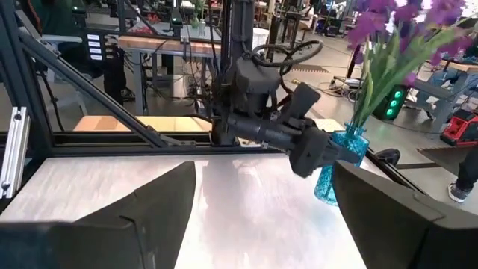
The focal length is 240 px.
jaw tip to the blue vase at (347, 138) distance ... 29.0 centimeters
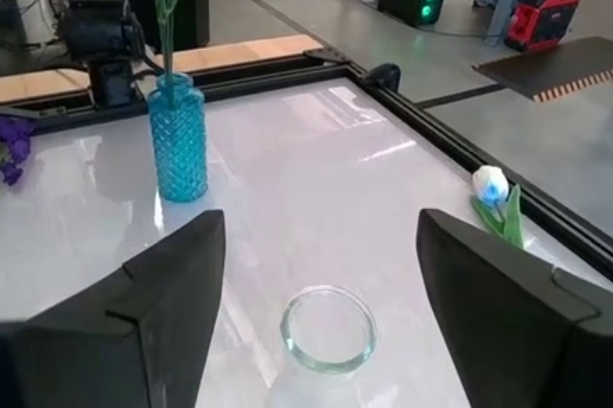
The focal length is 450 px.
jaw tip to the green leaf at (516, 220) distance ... 42.1 centimeters
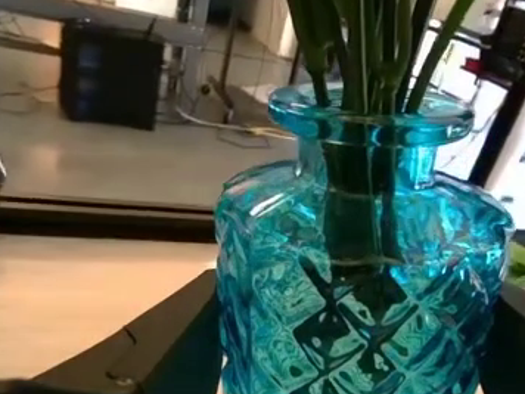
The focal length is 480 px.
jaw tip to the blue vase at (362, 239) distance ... 3.4 centimeters
